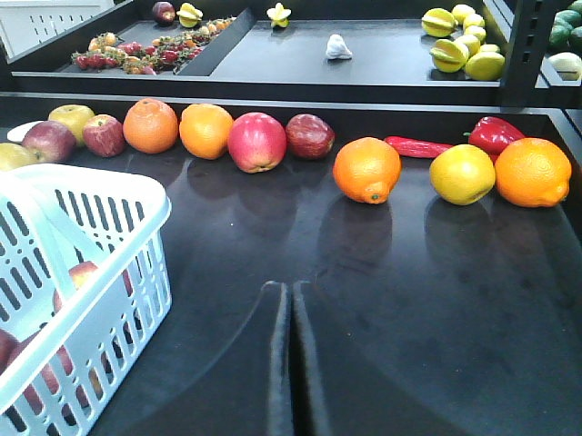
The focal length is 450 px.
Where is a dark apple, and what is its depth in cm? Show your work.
Location: (310, 135)
Edges: (286, 136), (334, 136)
Apparent span = 334 - 286 = 48 px
Physical span ~ 7.6 cm
Depth = focal length * physical span / apparent span = 450 * 7.6 / 48 = 71.2 cm
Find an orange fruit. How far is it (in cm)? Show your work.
Location: (366, 165)
Edges: (352, 198), (381, 140)
Apparent span = sqrt((381 - 352)**2 + (198 - 140)**2) = 65 px
Physical span ~ 8.8 cm
Depth = focal length * physical span / apparent span = 450 * 8.8 / 65 = 60.9 cm
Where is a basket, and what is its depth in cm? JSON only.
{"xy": [64, 379], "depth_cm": 34.0}
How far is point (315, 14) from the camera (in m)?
1.427
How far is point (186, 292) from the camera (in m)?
0.519
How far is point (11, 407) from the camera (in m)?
0.295
